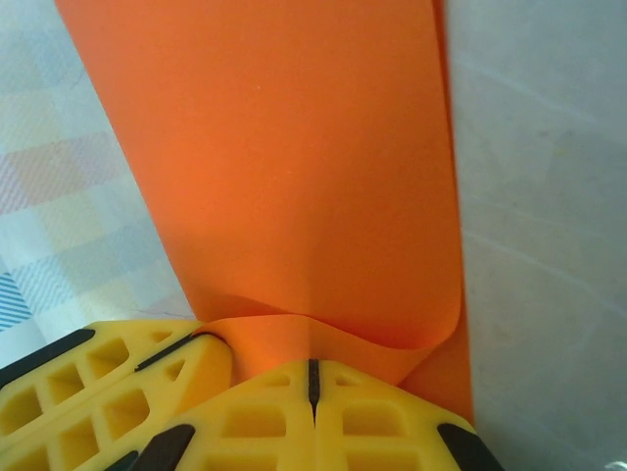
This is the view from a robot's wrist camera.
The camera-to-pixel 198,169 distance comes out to 0.10 metres.
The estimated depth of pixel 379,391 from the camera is 0.07 metres.
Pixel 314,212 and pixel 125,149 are 0.07 metres apart.
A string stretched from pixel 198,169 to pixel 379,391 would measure 0.07 metres.
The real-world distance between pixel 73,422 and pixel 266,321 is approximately 0.05 metres.
